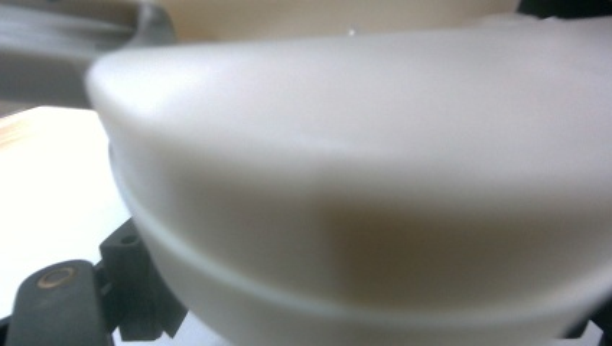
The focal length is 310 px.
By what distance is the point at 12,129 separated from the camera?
267 mm

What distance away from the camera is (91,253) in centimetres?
14.7

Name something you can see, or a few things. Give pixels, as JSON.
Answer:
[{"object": "tub", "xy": [361, 179]}]

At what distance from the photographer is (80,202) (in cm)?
17.3

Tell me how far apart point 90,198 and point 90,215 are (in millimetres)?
14

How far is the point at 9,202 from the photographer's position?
6.80 inches

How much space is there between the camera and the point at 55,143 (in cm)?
21.4

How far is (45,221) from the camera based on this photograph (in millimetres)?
163

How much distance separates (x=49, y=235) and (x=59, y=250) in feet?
0.042

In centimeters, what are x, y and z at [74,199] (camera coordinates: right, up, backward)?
(-13.0, -1.5, -17.4)

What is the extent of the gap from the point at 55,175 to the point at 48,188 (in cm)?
1.2

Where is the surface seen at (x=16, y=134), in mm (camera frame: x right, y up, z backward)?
(-244, 32, -261)

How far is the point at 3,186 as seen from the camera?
7.15 inches

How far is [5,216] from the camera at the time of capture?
16.5cm
